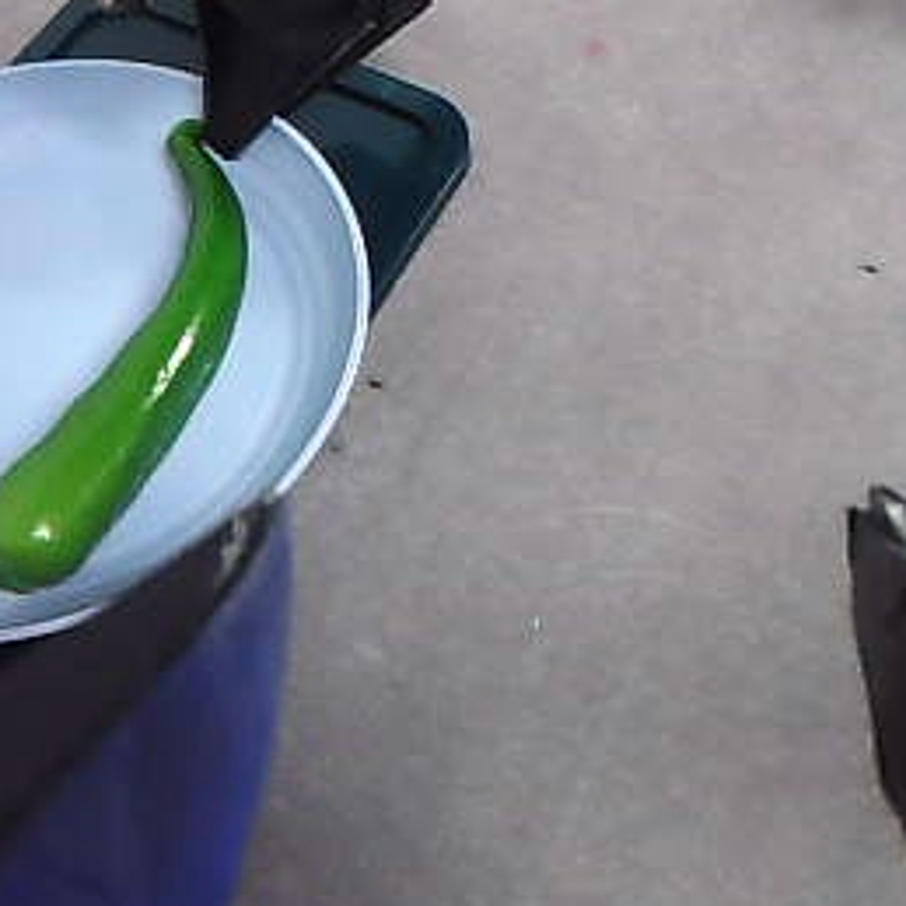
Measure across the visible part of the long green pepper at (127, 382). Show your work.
True span ≈ 14.5 cm
Endpoints: (23, 588), (229, 183)
Span in the image = sqrt((229 - 23)^2 + (588 - 183)^2) = 454 px
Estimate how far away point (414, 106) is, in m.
0.555
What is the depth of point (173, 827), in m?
0.102
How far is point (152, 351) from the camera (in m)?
0.482
